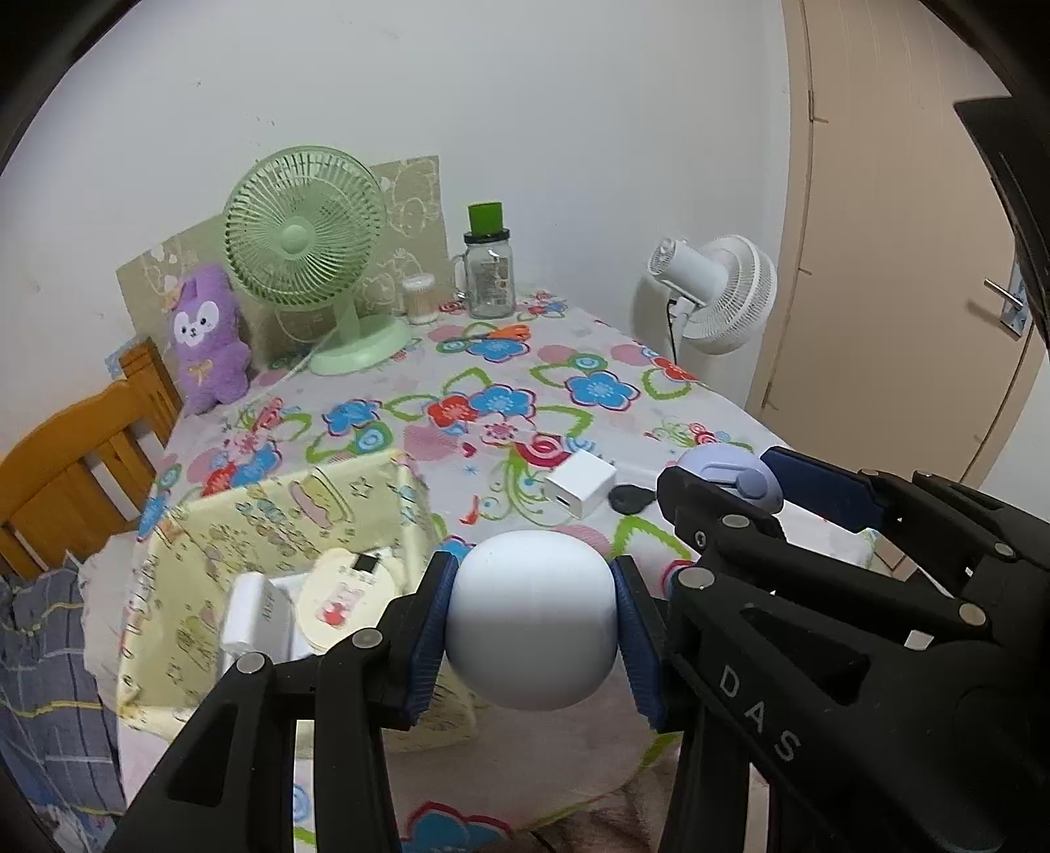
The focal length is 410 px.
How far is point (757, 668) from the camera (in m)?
0.045
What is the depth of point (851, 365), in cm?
89.4
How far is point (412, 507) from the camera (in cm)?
20.0
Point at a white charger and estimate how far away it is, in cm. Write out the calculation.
Location: (585, 478)
Edge pixels: (563, 506), (597, 456)
Apparent size = sqrt((597 - 563)^2 + (506 - 456)^2) = 60 px
True size: about 4.9 cm
Distance from the camera = focal length * true size / apparent size = 410 * 4.9 / 60 = 33.5 cm
